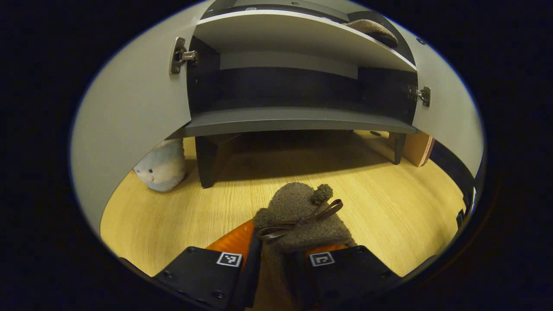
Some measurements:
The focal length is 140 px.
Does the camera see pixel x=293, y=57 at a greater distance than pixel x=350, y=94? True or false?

false

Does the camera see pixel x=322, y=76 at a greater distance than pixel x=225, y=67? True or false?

true

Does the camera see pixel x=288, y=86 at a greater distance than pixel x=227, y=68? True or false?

true

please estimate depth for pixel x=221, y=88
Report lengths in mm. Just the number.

336

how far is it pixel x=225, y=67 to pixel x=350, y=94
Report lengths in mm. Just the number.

430

